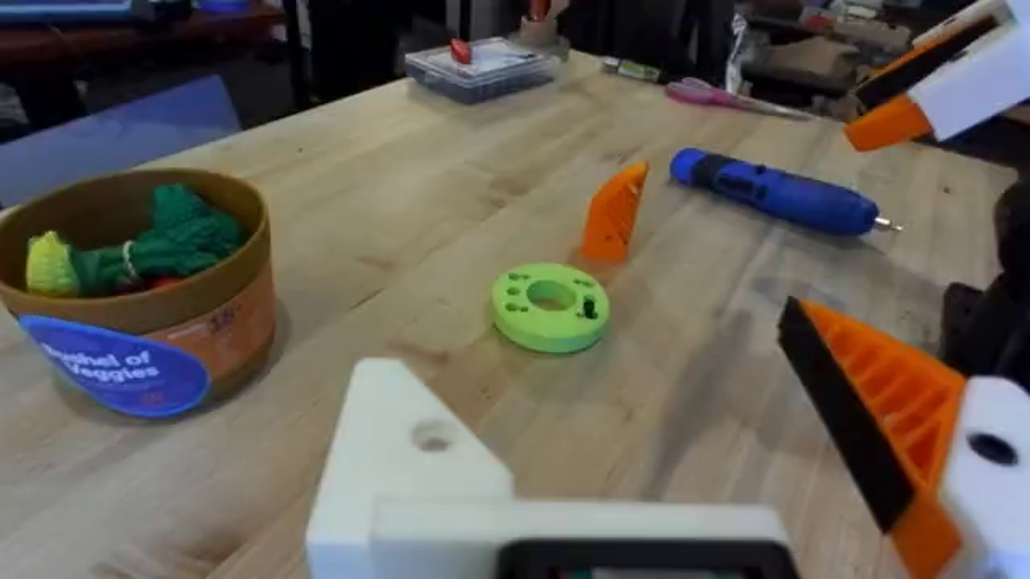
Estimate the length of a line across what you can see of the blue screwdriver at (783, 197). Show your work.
True span ≈ 4.5 cm
Opposite edges: (778, 217), (790, 174)
Apparent span = √((790 - 778)² + (217 - 174)²) = 45 px
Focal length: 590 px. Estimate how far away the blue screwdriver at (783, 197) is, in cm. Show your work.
Distance = focal length × true span / apparent span = 590 × 4.5 / 45 = 59.0 cm
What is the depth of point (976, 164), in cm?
78.6
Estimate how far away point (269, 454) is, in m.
0.331
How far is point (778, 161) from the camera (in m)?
0.734
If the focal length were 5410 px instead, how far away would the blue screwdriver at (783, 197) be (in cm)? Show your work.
Distance = focal length × true span / apparent span = 5410 × 4.5 / 45 = 541.0 cm
